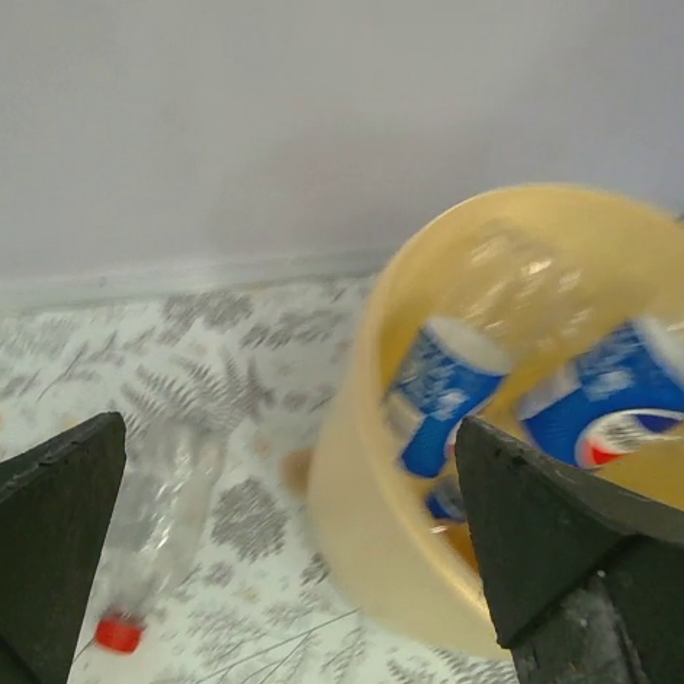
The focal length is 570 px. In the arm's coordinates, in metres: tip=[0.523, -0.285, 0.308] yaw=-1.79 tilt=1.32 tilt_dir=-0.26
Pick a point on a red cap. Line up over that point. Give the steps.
Red cap: at (119, 635)
Spot straight below the gripper: (225, 557)
Gap right in the picture ≈ -0.067 m
Gap up in the picture ≈ -0.053 m
Picture right, in the arm's axes = (cos(yaw), sin(yaw)) = (cos(-1.79), sin(-1.79)) = (-0.217, -0.976)
Picture up, in the arm's axes = (-sin(yaw), cos(yaw)) = (0.976, -0.217)
Move = gap right × picture right + gap up × picture up = -0.067 × (-0.217, -0.976) + (-0.053) × (0.976, -0.217) = (-0.037, 0.077) m
Target = tip + move = (0.523, -0.285) + (-0.037, 0.077) = (0.486, -0.208) m
Distance to move = √((-0.037)² + 0.077²) = 0.085 m
Lined up before the move (within 0.02 m)? 0.085 ≥ 0.02, so no
